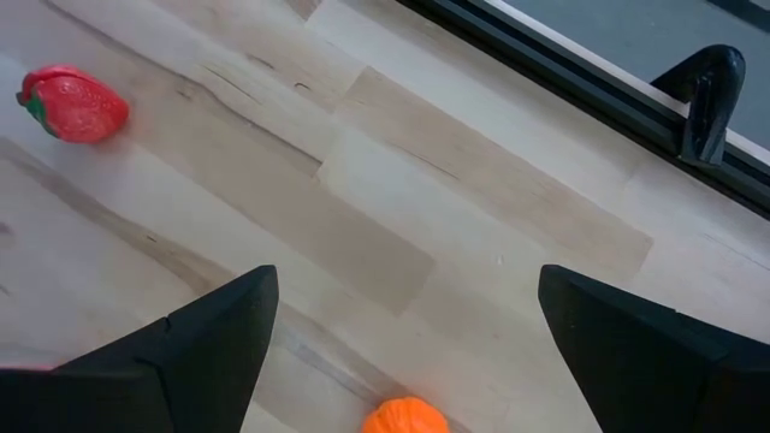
1. sideways offset the red strawberry vs gripper
7.6 in left
2. From fingertips to the orange pumpkin, what's the distance?
approximately 5.2 in
3. How deep is the red strawberry relative to the fingertips, in the gripper's pointing direction?
approximately 5.5 in
